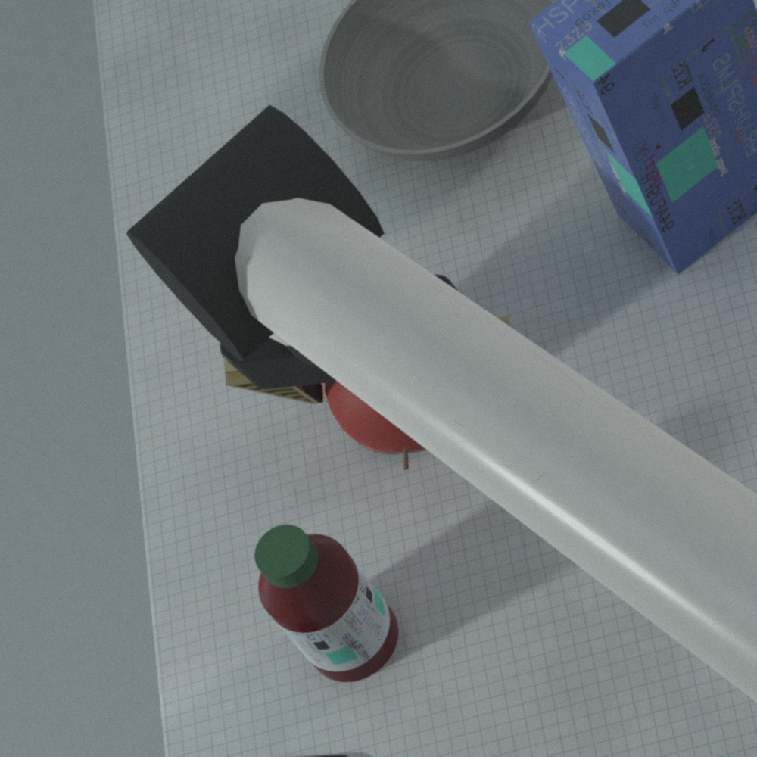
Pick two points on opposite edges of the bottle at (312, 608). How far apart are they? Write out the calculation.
Actual size: about 5.1 cm
Edge pixels: (284, 631), (361, 570)
Apparent size = sqrt((361 - 284)^2 + (631 - 570)^2) = 98 px
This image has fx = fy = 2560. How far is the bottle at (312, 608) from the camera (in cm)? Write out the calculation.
Depth = focal length * actual size / apparent size = 2560 * 5.1 / 98 = 133.2 cm
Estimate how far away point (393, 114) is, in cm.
156.2
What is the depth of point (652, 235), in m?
1.427
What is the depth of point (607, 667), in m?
1.335
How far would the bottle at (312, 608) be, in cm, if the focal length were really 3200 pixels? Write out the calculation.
Depth = focal length * actual size / apparent size = 3200 * 5.1 / 98 = 166.5 cm
